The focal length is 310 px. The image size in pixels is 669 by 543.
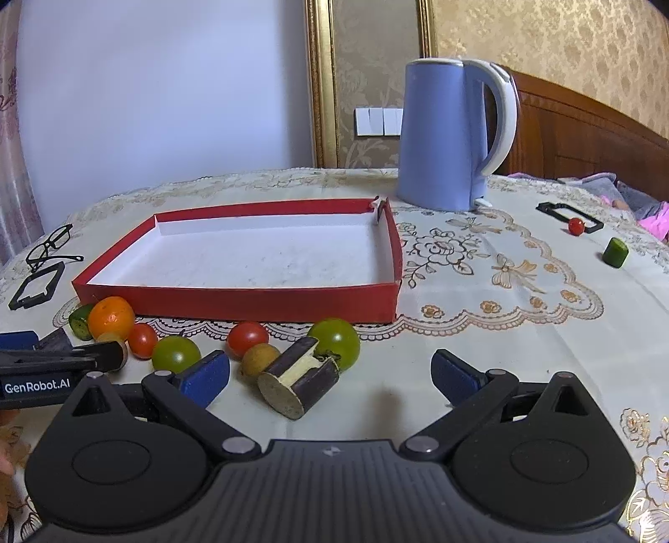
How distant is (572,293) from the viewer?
238 millimetres

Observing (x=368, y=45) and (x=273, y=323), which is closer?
(x=273, y=323)

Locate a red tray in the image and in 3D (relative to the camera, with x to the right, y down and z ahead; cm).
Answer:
(234, 303), at (-7.0, 1.9, 22.3)

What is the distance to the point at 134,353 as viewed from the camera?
0.642 ft

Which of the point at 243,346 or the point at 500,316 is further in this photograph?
the point at 500,316

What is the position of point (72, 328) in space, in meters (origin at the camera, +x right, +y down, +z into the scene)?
(-0.232, 0.045, 0.209)

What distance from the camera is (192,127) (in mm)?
877

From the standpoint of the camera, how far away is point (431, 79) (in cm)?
35.2

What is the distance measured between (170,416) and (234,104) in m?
1.03

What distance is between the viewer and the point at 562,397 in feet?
0.23

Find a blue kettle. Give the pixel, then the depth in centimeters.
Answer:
[443, 138], 38.3 centimeters

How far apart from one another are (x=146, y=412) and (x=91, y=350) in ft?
0.34

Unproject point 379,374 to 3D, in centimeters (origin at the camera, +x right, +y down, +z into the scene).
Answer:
(3.1, 6.0, 18.6)

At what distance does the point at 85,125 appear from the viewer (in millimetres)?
780

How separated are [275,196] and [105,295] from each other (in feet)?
1.13

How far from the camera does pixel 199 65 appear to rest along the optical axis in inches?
30.63

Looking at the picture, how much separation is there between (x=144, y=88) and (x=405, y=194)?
3.134ft

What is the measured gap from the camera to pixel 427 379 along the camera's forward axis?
0.588 feet

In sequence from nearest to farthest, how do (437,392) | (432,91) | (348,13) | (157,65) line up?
(437,392)
(432,91)
(348,13)
(157,65)
